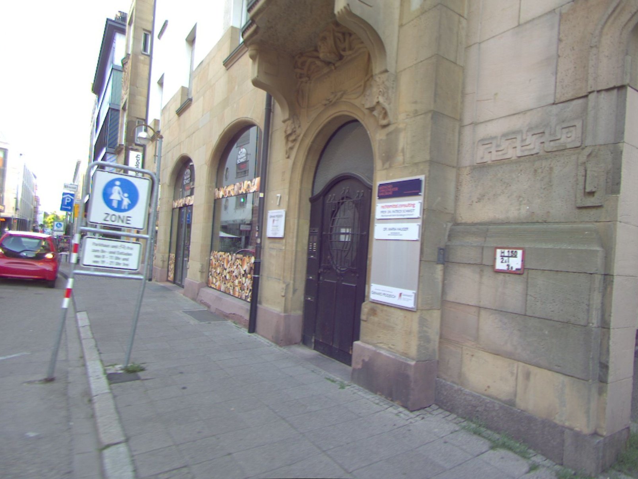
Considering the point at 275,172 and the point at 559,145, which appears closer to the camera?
the point at 559,145

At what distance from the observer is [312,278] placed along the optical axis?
5.62 m

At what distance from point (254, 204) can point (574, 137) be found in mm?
4431

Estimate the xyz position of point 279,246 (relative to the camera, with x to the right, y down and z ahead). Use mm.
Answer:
(-590, 97, 5764)

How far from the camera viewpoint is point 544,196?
3.09 metres

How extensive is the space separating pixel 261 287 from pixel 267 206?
123 centimetres

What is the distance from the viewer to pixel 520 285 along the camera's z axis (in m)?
3.09

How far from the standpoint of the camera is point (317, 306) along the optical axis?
5.40 metres

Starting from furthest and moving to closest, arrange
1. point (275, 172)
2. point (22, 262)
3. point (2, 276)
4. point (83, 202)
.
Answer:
point (2, 276)
point (22, 262)
point (275, 172)
point (83, 202)

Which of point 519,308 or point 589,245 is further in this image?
point 519,308

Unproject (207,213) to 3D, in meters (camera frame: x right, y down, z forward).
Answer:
(-2.61, -0.57, 9.09)

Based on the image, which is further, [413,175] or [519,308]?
[413,175]

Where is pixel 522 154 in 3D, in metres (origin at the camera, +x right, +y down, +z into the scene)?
(1.68, -0.67, 3.29)

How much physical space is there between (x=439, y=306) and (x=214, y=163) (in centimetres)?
683

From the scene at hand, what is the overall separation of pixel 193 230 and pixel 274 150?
169 inches

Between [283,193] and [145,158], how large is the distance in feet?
39.9

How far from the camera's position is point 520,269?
3.10 metres

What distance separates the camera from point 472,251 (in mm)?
3438

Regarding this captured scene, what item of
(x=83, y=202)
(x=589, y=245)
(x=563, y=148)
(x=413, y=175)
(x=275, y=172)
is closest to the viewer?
(x=589, y=245)

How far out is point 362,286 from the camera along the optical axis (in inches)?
168

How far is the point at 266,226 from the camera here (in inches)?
243

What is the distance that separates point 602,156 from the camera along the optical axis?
9.19 feet

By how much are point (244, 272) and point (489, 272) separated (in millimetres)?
4888
